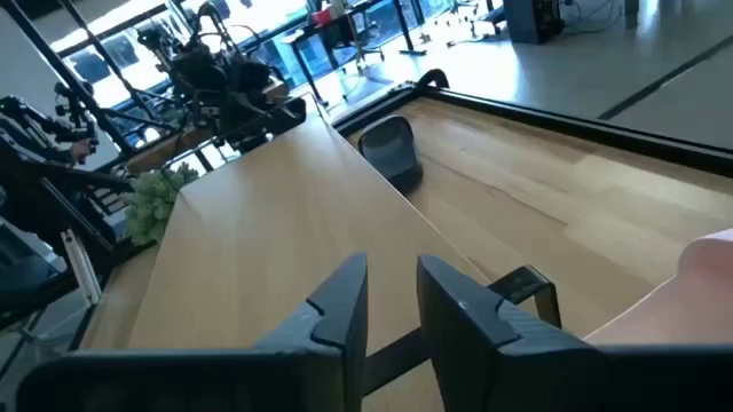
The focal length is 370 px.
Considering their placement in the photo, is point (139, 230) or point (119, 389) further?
point (139, 230)

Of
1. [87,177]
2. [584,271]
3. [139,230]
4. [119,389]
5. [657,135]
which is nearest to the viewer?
[119,389]

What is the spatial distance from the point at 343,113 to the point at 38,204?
647 mm

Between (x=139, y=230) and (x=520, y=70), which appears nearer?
(x=139, y=230)

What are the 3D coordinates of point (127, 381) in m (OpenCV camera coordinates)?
(-0.023, 0.017, 0.035)

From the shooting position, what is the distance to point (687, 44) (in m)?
2.44

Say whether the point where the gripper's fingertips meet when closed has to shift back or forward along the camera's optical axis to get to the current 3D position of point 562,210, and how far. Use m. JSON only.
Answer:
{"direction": "forward", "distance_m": 0.276}

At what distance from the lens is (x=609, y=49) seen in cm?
283.7

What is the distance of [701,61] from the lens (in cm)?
222.3

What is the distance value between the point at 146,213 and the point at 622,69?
9.803ft

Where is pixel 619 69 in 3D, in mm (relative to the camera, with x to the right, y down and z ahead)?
(1728, -935, 2535)

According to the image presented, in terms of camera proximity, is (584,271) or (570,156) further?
(570,156)

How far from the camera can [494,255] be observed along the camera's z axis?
371mm

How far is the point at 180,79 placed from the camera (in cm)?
55.5

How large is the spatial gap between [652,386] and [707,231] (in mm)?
364

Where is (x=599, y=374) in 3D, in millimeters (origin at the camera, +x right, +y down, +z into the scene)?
(23, 17, 37)

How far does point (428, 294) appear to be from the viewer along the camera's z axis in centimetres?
9.1

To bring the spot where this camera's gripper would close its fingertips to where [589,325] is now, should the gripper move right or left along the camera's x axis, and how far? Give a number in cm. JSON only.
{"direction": "right", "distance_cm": 15.6}

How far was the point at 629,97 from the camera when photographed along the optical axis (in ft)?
7.26

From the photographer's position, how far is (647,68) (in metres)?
2.40

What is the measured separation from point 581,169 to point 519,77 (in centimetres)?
304.8

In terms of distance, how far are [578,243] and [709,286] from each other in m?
0.10

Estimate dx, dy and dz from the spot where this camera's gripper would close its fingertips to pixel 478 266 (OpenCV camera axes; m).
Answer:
(0.100, 0.041, 0.261)

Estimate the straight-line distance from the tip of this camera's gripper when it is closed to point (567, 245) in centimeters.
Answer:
29.6

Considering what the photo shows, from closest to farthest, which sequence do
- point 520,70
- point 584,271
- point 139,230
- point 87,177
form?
point 584,271 → point 139,230 → point 87,177 → point 520,70

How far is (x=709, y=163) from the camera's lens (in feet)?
1.14

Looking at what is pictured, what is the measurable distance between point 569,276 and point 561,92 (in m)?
2.72
